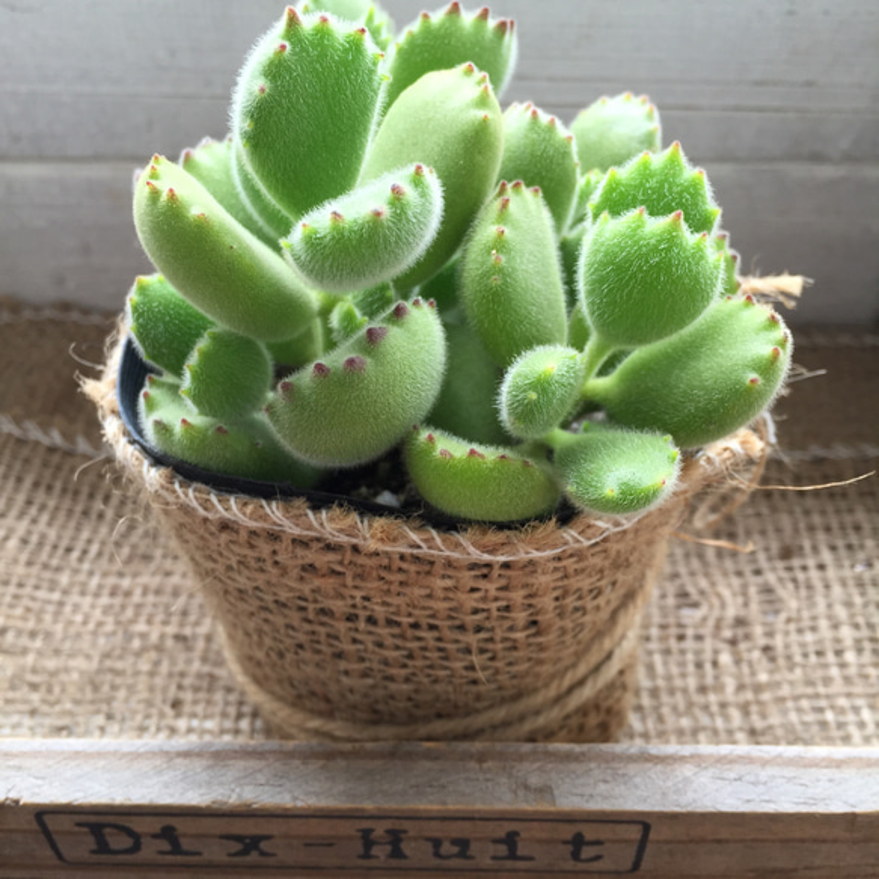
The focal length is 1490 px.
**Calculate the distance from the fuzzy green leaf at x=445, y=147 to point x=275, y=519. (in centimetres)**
5.0

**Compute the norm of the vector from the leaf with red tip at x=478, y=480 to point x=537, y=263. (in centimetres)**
2.8

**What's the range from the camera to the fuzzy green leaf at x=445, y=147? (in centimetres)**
17.9

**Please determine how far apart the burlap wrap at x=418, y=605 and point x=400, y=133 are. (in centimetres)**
6.0

